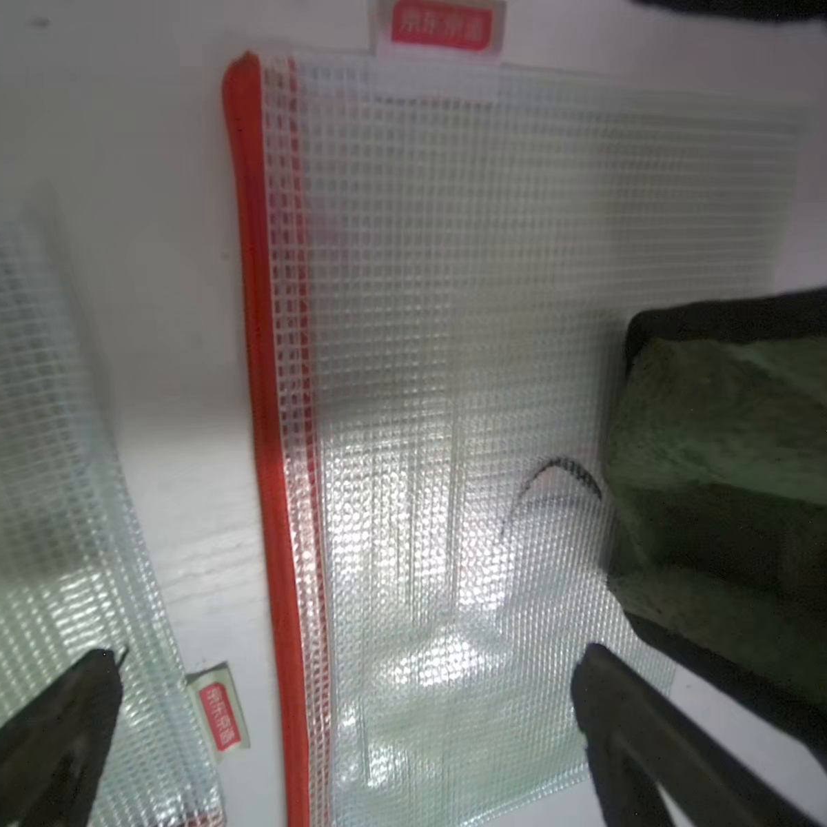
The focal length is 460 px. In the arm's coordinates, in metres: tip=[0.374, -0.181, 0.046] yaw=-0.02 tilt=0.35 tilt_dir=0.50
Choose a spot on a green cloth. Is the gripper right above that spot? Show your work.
Green cloth: pixel (804, 465)
Where the gripper would land: (309, 560)
Error right in the image ~ 0.091 m
Error up in the image ~ 0.039 m
Image right, in the arm's axes = (cos(yaw), sin(yaw)) = (cos(-0.02), sin(-0.02)) = (1.000, -0.020)
Image up, in the arm's axes = (-sin(yaw), cos(yaw)) = (0.020, 1.000)
Move = error right * image right + error up * image up = 0.091 * (1.000, -0.020) + 0.039 * (0.020, 1.000) = (0.092, 0.037) m
Goal = tip + move = (0.374, -0.181) + (0.092, 0.037) = (0.466, -0.144) m
Length of the move = sqrt(0.092**2 + 0.037**2) = 0.099 m
Lined up (within 0.02 m)? 0.099 >= 0.02, so no
